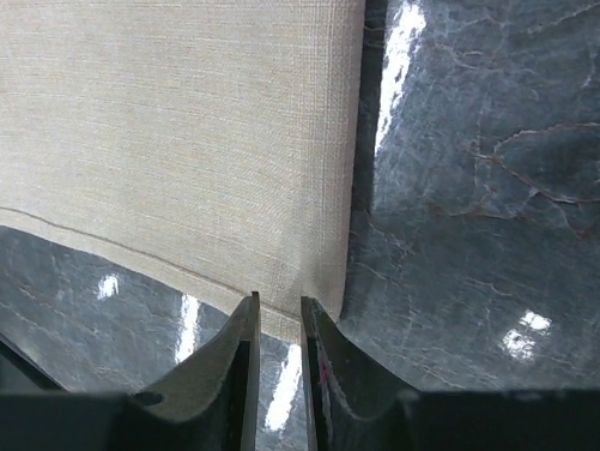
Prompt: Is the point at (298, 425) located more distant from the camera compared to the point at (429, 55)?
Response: yes

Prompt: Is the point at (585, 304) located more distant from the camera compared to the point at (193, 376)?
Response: yes

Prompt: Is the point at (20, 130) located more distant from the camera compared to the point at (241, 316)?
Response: yes

